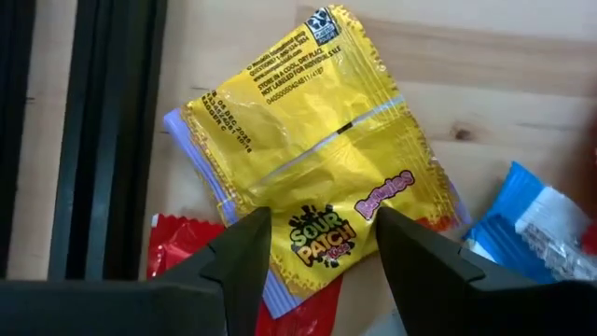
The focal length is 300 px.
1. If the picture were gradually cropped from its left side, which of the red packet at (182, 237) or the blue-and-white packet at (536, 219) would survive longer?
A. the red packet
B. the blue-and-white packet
B. the blue-and-white packet
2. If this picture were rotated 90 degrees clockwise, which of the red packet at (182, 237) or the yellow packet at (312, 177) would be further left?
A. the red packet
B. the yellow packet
A. the red packet
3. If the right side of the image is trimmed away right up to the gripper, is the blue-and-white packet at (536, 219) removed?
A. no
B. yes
B. yes
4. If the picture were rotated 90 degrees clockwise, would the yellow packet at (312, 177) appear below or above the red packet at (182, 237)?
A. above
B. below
B. below
